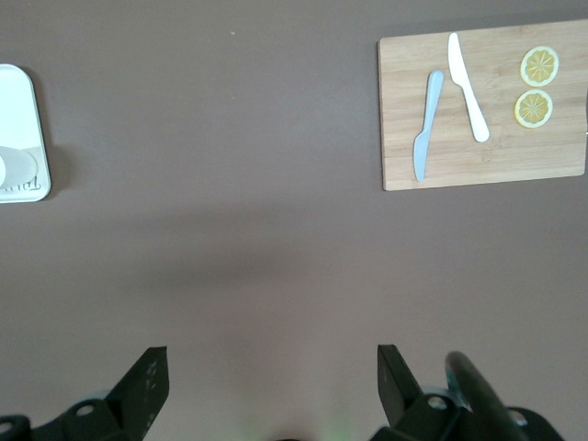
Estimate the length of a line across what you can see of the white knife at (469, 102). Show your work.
True span ≈ 17.1 cm
Endpoints: (448, 39), (483, 142)
Span in the image = √((483 − 448)² + (142 − 39)²) = 109 px
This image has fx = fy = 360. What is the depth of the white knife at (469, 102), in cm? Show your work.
Distance = focal length × true span ÷ span in the image = 360 × 17.1 ÷ 109 = 56.5 cm
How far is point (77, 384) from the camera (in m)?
0.672
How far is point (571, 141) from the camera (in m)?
0.579
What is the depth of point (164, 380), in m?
0.148
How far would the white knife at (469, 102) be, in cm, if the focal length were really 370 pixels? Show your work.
Distance = focal length × true span ÷ span in the image = 370 × 17.1 ÷ 109 = 58.0 cm
